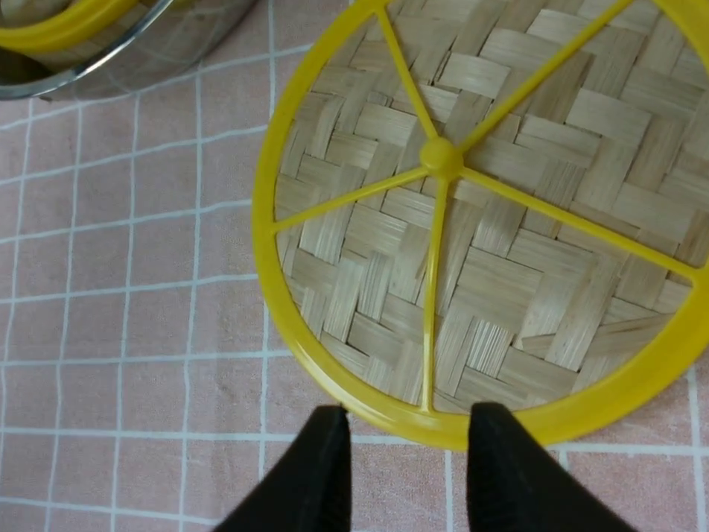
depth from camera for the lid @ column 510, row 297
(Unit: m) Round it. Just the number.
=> 0.26
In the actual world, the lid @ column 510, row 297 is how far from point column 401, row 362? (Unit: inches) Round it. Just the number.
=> 2
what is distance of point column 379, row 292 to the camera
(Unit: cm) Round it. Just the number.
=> 28
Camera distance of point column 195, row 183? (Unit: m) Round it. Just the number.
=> 0.38
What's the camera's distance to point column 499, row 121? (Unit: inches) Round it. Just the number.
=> 11
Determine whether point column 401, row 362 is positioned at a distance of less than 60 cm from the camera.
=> Yep
